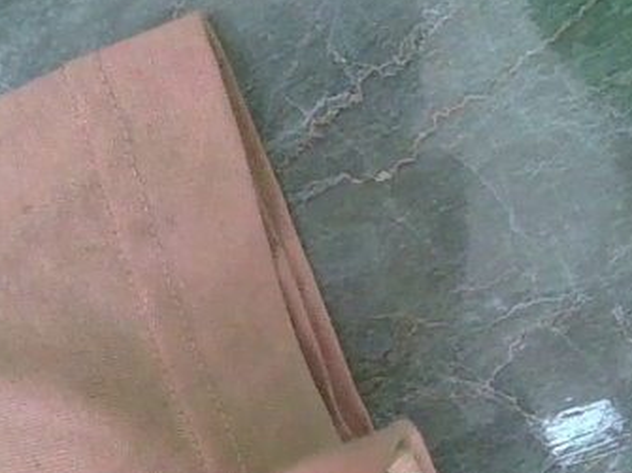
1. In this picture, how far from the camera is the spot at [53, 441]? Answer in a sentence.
Measured from the camera, the spot at [53, 441] is 15.5 centimeters away.
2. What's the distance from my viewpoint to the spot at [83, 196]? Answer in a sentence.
The distance between the camera and the spot at [83, 196] comes out to 14.8 centimeters.
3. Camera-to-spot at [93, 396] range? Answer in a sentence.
The estimated depth of the spot at [93, 396] from the camera is 15.6 centimeters.
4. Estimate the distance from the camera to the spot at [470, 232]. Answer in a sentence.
The camera sees the spot at [470, 232] at a depth of 14.9 centimeters.
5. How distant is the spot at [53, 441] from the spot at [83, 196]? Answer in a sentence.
The Euclidean distance from the spot at [83, 196] to the spot at [53, 441] measures 5.2 centimeters.
